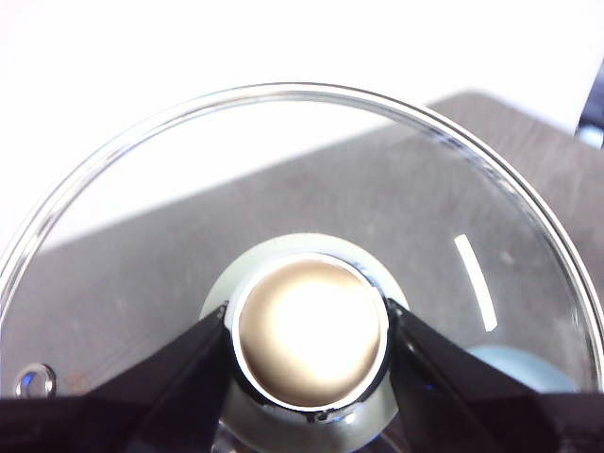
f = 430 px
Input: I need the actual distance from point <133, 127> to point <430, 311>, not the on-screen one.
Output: About 53.7 cm
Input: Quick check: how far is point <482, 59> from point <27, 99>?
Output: About 102.4 cm
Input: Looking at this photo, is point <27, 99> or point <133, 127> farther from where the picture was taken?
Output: Point <27, 99>
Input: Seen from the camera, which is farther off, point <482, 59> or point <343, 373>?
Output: Point <482, 59>
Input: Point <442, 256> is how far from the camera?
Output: About 70.9 cm
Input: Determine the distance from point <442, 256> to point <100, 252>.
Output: About 57.5 cm
